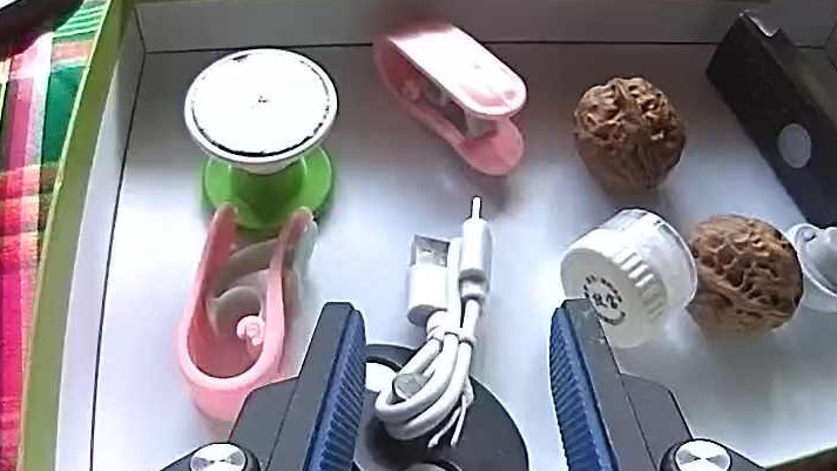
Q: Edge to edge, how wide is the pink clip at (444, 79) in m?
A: Around 0.026 m
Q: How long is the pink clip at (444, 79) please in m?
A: Around 0.046 m
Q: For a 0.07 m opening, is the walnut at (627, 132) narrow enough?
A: Yes
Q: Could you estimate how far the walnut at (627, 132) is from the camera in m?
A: Around 0.179 m
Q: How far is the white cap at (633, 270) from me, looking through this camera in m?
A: Around 0.145 m
